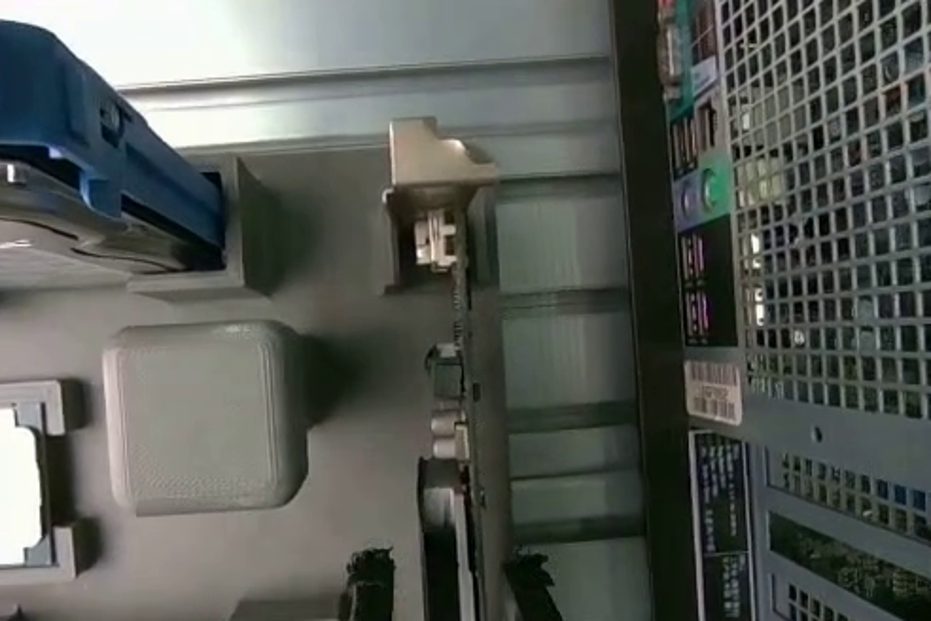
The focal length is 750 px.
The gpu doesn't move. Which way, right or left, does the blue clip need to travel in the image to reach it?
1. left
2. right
2
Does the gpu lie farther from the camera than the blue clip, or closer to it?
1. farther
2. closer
1
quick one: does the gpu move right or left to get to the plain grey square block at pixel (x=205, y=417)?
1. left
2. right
1
